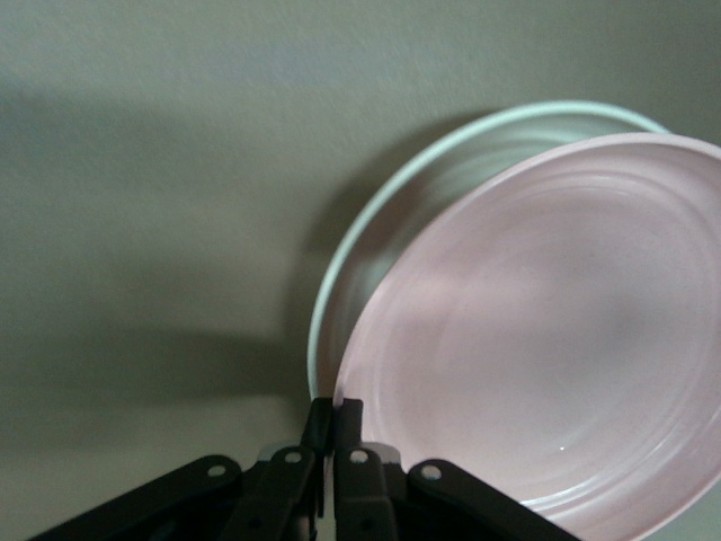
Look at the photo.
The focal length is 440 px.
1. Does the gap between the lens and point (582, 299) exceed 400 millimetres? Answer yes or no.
No
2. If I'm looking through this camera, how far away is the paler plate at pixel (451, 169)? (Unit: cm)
Looks like 16.9 centimetres.
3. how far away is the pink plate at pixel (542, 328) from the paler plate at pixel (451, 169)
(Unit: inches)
About 2.8 inches, straight-line.
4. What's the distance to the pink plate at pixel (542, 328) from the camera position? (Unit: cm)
The depth is 17.2 centimetres.
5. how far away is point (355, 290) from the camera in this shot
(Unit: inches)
About 6.9 inches.
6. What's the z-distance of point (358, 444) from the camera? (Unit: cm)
12.7 centimetres from the camera.
